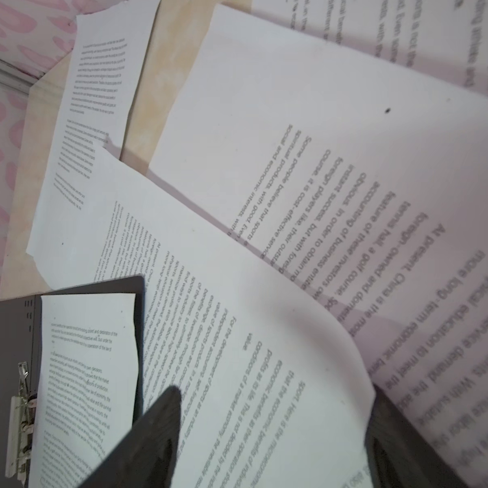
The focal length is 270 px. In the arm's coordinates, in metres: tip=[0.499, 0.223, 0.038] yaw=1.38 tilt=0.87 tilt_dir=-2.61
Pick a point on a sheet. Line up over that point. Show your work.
Sheet: pixel (462, 224)
Spot straight below the gripper: (303, 382)
Error right in the picture ≈ 0.059 m
Error up in the picture ≈ 0.054 m
Picture right, in the arm's axes = (cos(yaw), sin(yaw)) = (cos(1.38), sin(1.38)) = (0.190, 0.982)
Picture up, in the arm's axes = (-sin(yaw), cos(yaw)) = (-0.982, 0.190)
Move = error right × picture right + error up × picture up = 0.059 × (0.190, 0.982) + 0.054 × (-0.982, 0.190) = (-0.042, 0.068) m
Target = tip + move = (0.499, 0.223) + (-0.042, 0.068) = (0.457, 0.291) m
Distance to move = √((-0.042)² + 0.068²) = 0.080 m
Lined up before moving (within 0.02 m)? 0.080 ≥ 0.02, so no
